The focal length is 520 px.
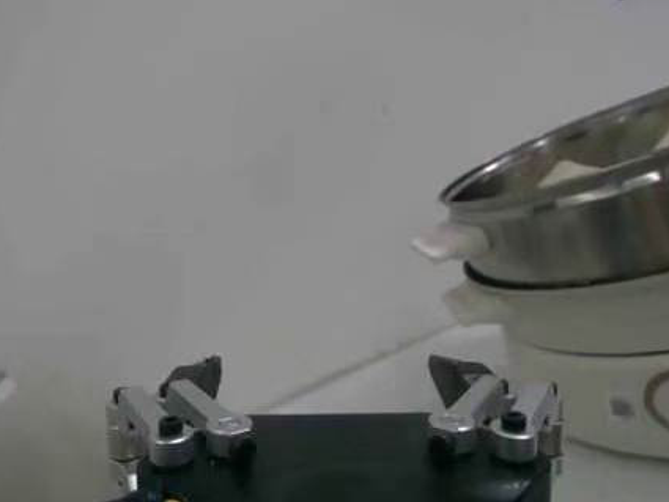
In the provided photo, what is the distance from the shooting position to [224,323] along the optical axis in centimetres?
71.8

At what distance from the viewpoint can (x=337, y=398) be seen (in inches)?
26.79

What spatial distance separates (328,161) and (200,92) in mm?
193

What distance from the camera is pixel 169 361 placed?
2.345 ft

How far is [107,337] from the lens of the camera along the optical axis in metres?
0.699

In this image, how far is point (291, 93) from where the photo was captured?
689 millimetres

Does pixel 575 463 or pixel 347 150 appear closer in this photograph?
pixel 575 463

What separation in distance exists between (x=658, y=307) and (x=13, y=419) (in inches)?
30.54

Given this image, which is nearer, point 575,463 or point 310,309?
point 575,463

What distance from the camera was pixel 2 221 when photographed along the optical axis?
0.658 m

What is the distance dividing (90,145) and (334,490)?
0.647 meters

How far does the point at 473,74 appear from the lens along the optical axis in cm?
72.1

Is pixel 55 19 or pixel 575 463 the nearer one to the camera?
pixel 575 463

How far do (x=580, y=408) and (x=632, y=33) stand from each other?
59.0 centimetres

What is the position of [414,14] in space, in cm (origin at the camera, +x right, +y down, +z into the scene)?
(10.7, -31.7, 69.8)

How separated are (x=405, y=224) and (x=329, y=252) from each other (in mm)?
114

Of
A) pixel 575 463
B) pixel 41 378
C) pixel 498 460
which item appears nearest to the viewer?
pixel 498 460

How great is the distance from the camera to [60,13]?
63.4cm

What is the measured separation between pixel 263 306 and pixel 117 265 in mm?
208

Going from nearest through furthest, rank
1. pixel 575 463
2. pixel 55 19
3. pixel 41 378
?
pixel 575 463, pixel 55 19, pixel 41 378

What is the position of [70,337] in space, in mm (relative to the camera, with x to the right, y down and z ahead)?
(-367, 120, 692)

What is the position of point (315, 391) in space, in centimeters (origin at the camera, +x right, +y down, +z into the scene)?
(-2.8, 19.6, 72.9)

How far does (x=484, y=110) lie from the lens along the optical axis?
2.394ft
